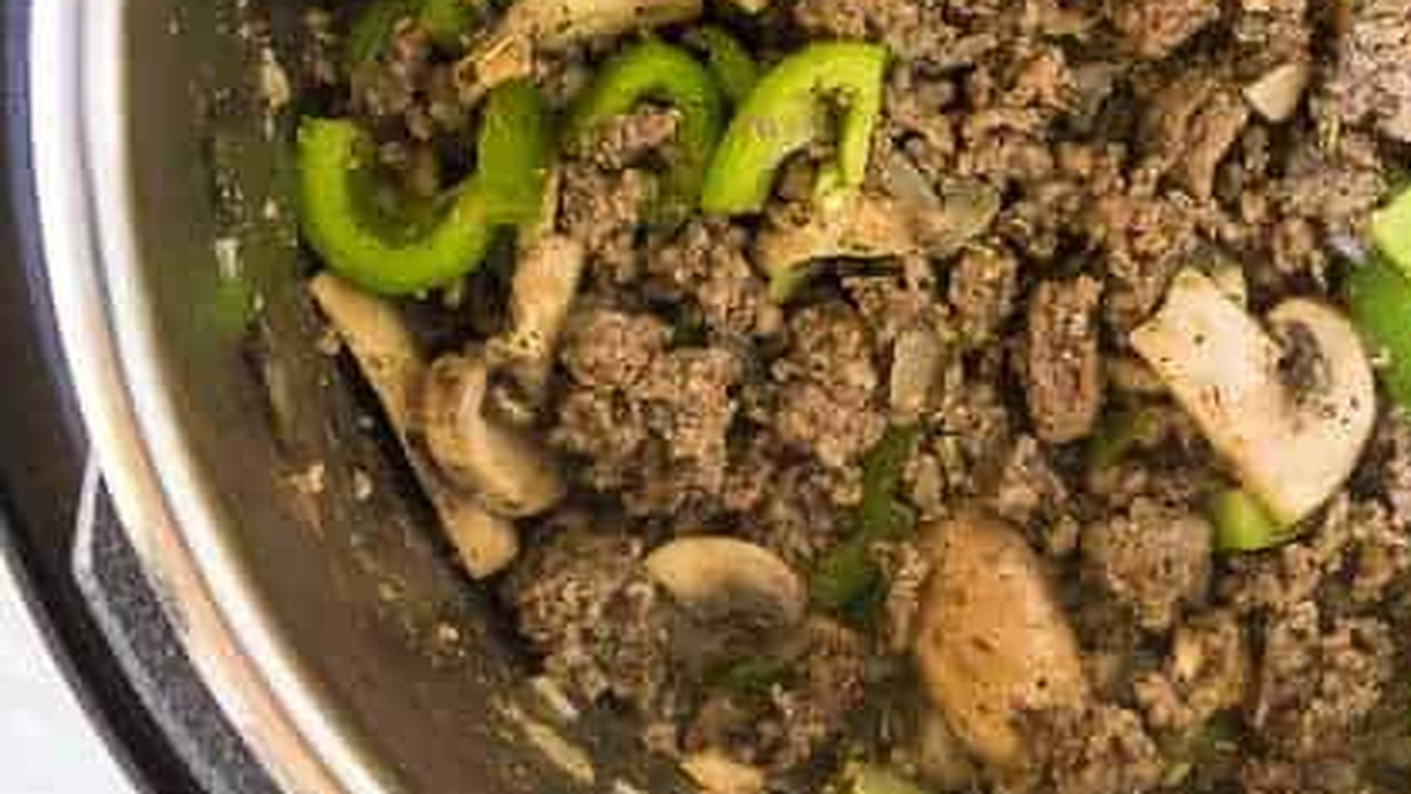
The camera is separated from the sliced mushroom near (403, 413) by 59.0 cm.
A grasp on the green bell pepper piece near (403, 221) requires a jaw opening of about 2.4 cm.
Along its longest axis, the sliced mushroom near (403, 413) measures 4.1 cm.
